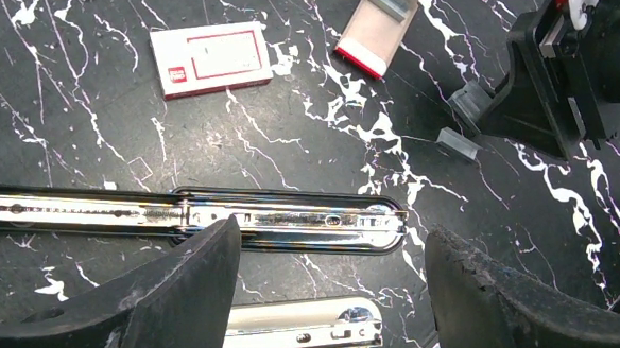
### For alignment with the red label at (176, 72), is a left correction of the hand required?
yes

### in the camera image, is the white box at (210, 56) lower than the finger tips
No.

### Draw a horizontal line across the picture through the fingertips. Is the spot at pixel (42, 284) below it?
Yes.

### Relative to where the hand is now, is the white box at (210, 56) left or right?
That's left.

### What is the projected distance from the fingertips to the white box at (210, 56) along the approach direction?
The white box at (210, 56) is 0.156 m ahead.

